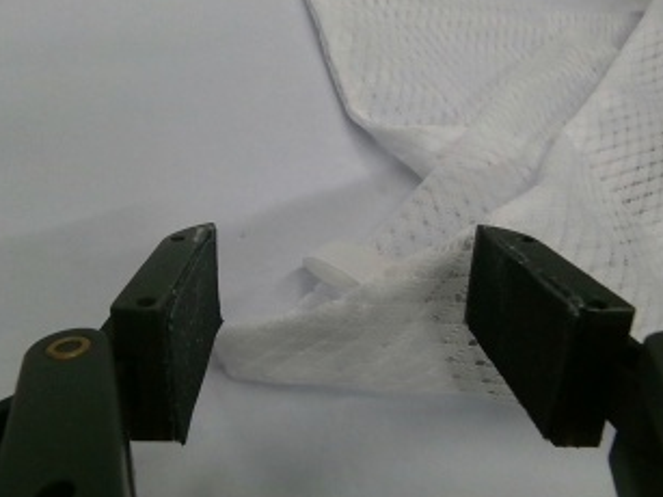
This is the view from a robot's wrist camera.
sensor-to-spot at pixel (x=532, y=374) distance	8.3 cm.
the spot at pixel (x=417, y=91) distance from the spot at pixel (x=147, y=336)	16.9 cm.
range the spot at pixel (x=532, y=374) to the spot at pixel (x=115, y=145)	13.0 cm.
depth at the spot at pixel (x=147, y=336)	6.8 cm.
measured depth of the spot at pixel (x=115, y=145)	14.2 cm.
farther one between the spot at pixel (x=273, y=301) and the spot at pixel (x=303, y=154)	The spot at pixel (x=303, y=154).
